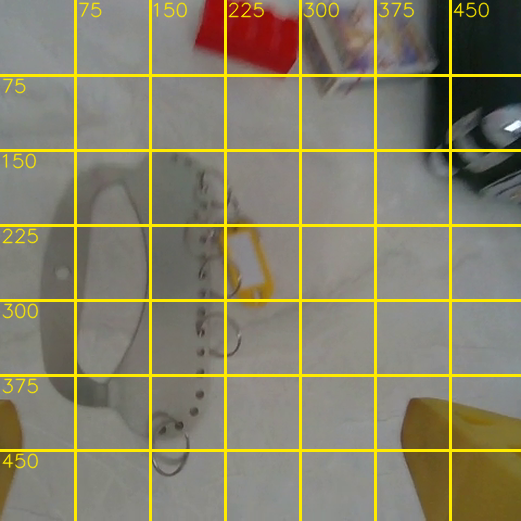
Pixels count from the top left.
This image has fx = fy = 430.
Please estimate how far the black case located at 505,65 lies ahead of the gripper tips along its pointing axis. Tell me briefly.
Something like 8.3 in.
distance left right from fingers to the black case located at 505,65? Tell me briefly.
My estimate is 7.0 in to the right.
